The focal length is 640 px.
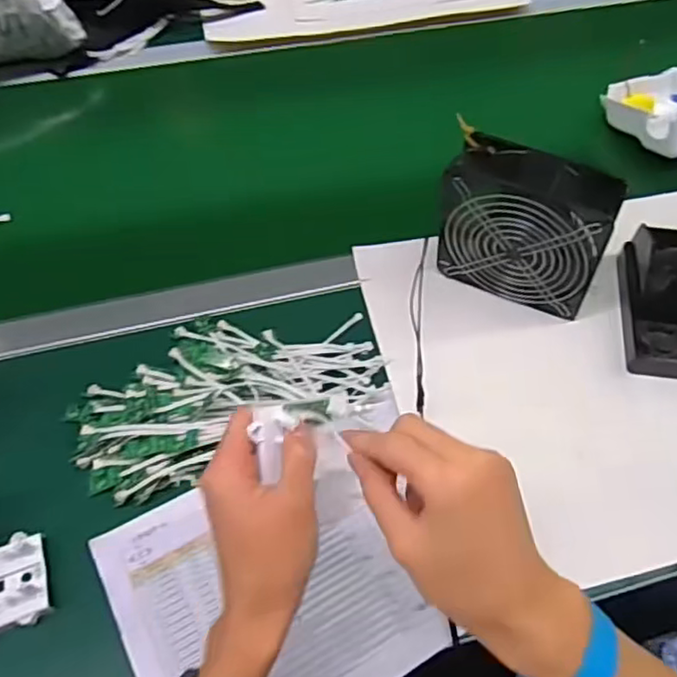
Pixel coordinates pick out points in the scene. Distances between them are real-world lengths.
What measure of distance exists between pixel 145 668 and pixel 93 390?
0.24 meters

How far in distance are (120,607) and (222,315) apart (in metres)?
0.27

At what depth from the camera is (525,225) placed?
1.794 feet

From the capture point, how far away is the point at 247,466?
14.89 inches

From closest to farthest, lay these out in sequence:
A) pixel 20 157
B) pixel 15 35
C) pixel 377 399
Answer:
1. pixel 377 399
2. pixel 15 35
3. pixel 20 157

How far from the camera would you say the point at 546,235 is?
541 millimetres

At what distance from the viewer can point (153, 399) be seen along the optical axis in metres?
0.58

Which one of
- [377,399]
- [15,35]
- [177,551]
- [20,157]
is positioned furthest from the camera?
[20,157]

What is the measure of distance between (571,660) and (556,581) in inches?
1.55

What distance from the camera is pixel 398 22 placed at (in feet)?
3.00

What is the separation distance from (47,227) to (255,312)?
51.9 cm

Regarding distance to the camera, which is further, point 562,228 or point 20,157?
point 20,157

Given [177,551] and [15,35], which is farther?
[15,35]

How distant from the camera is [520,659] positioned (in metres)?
0.32

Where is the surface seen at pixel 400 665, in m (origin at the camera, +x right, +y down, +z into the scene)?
(0.048, 0.233, 0.450)

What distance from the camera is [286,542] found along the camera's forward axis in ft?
1.18

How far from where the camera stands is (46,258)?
3.370ft

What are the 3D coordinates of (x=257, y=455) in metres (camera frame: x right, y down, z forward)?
(-0.045, 0.071, 0.392)

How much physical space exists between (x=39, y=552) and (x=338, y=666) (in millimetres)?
242

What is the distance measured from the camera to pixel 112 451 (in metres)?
0.56

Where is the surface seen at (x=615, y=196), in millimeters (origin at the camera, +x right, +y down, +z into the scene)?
(237, -119, 516)

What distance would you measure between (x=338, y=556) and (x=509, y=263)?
11.82 inches
